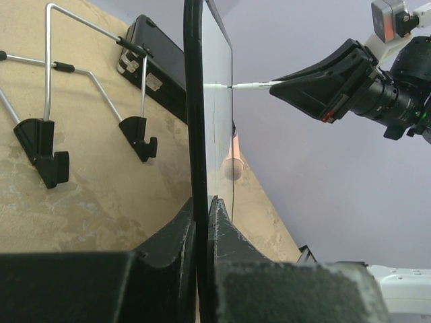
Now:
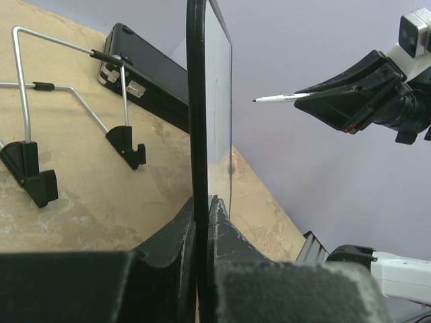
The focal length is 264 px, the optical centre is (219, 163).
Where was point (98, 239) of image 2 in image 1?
[102, 228]
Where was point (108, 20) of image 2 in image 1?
[131, 10]
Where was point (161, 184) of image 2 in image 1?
[168, 180]
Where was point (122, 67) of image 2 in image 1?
[144, 58]
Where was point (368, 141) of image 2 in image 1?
[375, 163]
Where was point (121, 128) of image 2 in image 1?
[136, 119]
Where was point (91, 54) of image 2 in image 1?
[118, 40]
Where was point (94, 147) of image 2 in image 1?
[107, 134]
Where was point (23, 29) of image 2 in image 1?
[56, 6]
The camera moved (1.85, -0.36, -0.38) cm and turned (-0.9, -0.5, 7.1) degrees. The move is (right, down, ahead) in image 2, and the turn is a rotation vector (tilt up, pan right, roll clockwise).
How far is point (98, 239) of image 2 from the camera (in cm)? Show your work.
In image 1: (102, 228)
Lens distortion: small
Corrected for the turn = (102, 228) rotated by (0.9, 0.5, -7.1) degrees = (114, 237)
Disparity in x = 114 - 98 = 16 px
Pixels from centre = 114 - 219 = -105 px
Depth = (focal length * move right - pixels from centre * move ahead) / disparity = (264 * 1.85 - (-105) * (-0.38)) / 16 = (488.4 - 39.9) / 16 = 448.5 / 16 = 28.0 cm
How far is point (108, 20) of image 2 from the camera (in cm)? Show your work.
In image 1: (131, 10)
Lens distortion: small
Corrected for the turn = (131, 10) rotated by (0.9, 0.5, -7.1) degrees = (114, 17)
Disparity in x = 114 - 108 = 6 px, too small to triangulate
Depth by eye ~ 63.9 cm
